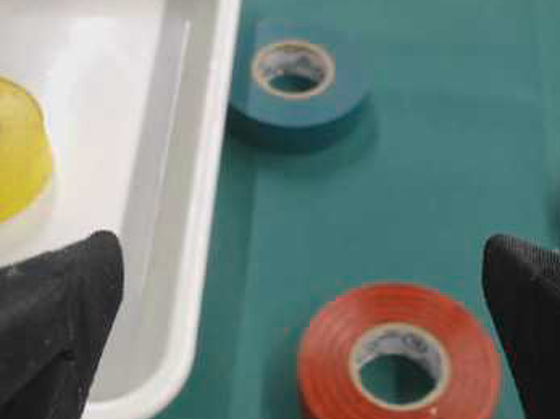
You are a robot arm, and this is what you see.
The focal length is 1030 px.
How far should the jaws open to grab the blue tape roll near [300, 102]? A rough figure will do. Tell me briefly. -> Just about 53 millimeters.
